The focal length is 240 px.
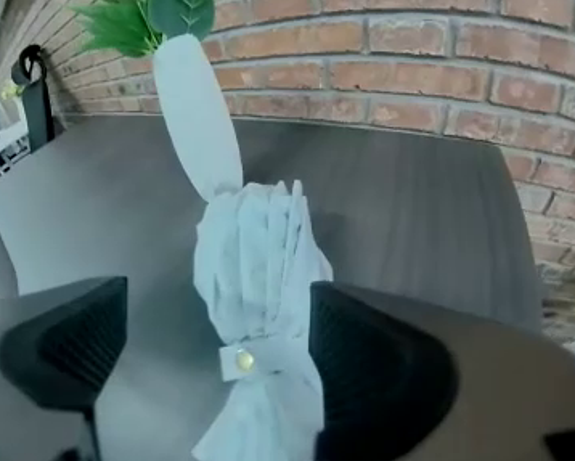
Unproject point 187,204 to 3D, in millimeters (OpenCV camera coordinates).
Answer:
(-138, -32, 318)

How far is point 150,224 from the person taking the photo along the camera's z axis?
30.0 centimetres

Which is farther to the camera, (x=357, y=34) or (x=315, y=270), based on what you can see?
(x=357, y=34)

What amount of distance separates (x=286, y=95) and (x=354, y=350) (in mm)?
422

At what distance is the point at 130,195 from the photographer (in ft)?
1.125

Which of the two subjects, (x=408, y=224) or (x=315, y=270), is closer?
(x=315, y=270)

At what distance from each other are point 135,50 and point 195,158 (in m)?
0.136

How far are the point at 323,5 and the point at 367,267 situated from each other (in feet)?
1.124

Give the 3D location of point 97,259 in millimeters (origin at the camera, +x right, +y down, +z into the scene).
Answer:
(-244, 53, 264)

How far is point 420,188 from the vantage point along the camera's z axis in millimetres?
296

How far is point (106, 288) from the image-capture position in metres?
0.071

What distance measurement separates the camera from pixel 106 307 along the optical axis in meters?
0.068

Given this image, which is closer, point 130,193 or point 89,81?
point 130,193

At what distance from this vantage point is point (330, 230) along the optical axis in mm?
275

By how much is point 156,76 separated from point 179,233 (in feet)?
0.621

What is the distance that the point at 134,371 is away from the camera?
0.187 metres

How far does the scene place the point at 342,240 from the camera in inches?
10.45

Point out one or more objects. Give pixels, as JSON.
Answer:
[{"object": "folded pale umbrella", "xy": [256, 354]}]
